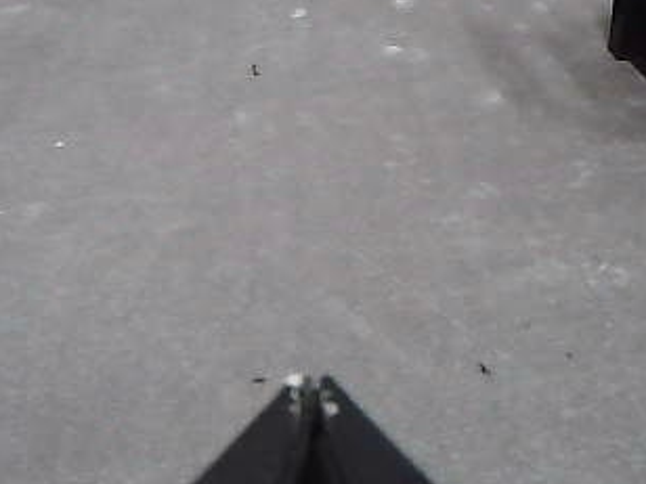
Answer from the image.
From the lens, the spot at (286, 160) is about 43.1 cm away.
The spot at (76, 239) and the spot at (210, 252) are 5.8 cm apart.
The 3D distance between the spot at (206, 221) and the spot at (628, 57) comes to 24.5 cm.
As far as I can tell, the spot at (76, 239) is 38.7 cm from the camera.
The camera is separated from the spot at (628, 57) by 49.4 cm.
Looking through the camera, the spot at (210, 252) is about 37.4 cm away.
